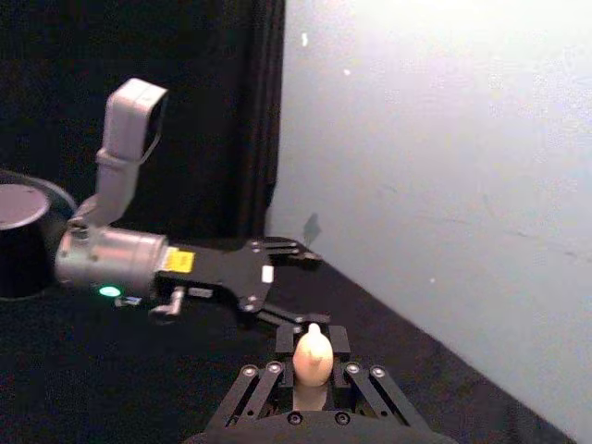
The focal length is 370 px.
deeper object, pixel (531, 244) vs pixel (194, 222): pixel (194, 222)
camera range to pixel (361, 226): 26 inches
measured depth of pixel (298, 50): 33 inches
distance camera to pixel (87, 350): 16 inches
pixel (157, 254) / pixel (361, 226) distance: 17 inches
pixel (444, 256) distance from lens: 20 inches
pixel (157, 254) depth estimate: 12 inches
